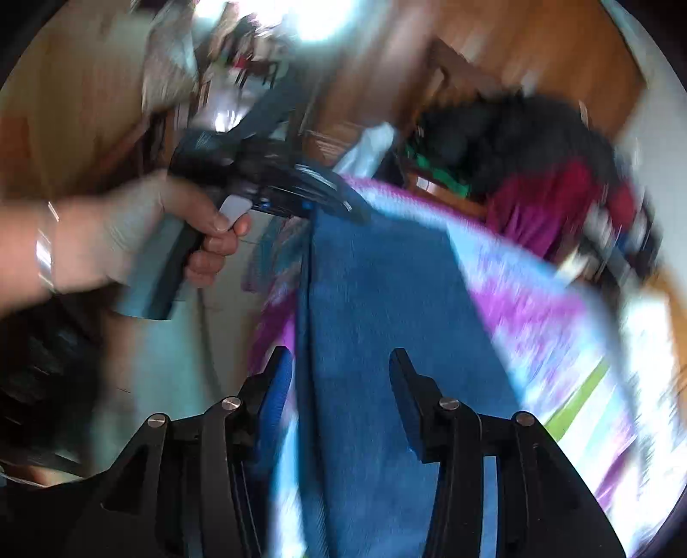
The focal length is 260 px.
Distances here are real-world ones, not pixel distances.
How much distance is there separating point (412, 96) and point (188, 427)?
1319 millimetres

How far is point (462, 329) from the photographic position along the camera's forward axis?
0.790 feet

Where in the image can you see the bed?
(537, 309)

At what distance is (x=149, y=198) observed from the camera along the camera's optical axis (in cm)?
14.4

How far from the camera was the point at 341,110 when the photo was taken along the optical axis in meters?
1.009

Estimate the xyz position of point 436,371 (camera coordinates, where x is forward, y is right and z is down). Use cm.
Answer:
(19.7, 7.4, 6.7)

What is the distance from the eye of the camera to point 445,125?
86.3 centimetres

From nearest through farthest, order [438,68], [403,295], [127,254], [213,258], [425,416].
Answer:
[425,416] < [127,254] < [213,258] < [403,295] < [438,68]

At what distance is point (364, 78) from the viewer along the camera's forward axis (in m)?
0.879

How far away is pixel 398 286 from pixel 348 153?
113.7 centimetres

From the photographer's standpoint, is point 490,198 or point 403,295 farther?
point 490,198

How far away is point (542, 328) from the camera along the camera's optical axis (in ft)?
1.156

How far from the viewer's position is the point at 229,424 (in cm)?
6.7

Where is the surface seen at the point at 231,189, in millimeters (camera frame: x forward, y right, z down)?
(170, -81, -72)

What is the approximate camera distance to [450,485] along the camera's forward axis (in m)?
0.044

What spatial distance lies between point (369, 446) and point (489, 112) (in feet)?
3.848

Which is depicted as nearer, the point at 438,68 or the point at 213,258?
the point at 213,258

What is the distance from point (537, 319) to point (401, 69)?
1.129 metres
